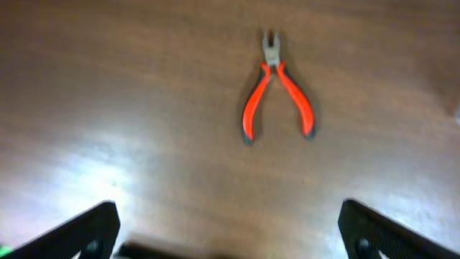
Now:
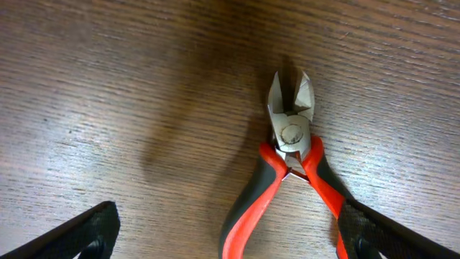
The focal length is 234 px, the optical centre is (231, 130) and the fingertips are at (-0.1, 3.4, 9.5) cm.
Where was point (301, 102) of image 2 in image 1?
[276, 42]
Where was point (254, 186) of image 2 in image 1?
[259, 80]
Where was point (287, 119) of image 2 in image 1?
[270, 47]
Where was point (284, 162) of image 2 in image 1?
[271, 68]
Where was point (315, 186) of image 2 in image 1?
[282, 78]
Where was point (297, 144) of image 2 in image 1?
[274, 60]
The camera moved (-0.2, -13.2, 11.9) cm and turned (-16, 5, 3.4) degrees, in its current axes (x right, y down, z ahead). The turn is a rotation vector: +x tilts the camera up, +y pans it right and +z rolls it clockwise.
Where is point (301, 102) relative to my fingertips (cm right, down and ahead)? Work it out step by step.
In image 1: (276, 42)
Lens distortion: small
Without the rotation = (276, 42) rotated by (16, -5, -3.4) degrees = (252, -44)
Shift in y = -44 − 102 = -146 px
Pixels from centre = -44 − 130 = -174 px
Depth = (focal length × move down − pixels from centre × move ahead) / shift = (234 × (-13.2) − (-174) × 11.9) / (-146) = (-3088.8 − (-2070.6)) / (-146) = -1018.2 / (-146) = 7.0 cm
Right of the camera = (x − centre x) × depth / focal length = (301 − 231) × 7.0 / 234 = 2.1 cm
Down from the camera = (y − centre y) × depth / focal length = (102 − 130) × 7.0 / 234 = -0.8 cm
Offset = (right, down, depth) − fingertips = (2.1, -0.8, 7.0) − (-0.1, 3.4, 9.5) = (2.2, -4.2, -2.5) cm
Between the fingers? no
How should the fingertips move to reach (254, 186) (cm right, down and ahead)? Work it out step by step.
In image 1: (259, 80)
Lens distortion: small
Without the rotation = (259, 80) rotated by (16, -5, -3.4) degrees = (235, 5)
Shift in y = 5 − 186 = -181 px
Pixels from centre = 5 − 130 = -125 px
Depth = (focal length × move down − pixels from centre × move ahead) / shift = (234 × (-13.2) − (-125) × 11.9) / (-181) = (-3088.8 − (-1487.5)) / (-181) = -1601.3 / (-181) = 8.8 cm
Right of the camera = (x − centre x) × depth / focal length = (254 − 231) × 8.8 / 234 = 0.9 cm
Down from the camera = (y − centre y) × depth / focal length = (186 − 130) × 8.8 / 234 = 2.1 cm
Offset = (right, down, depth) − fingertips = (0.9, 2.1, 8.8) − (-0.1, 3.4, 9.5) = (1.0, -1.3, -0.7) cm
Between the fingers? maybe
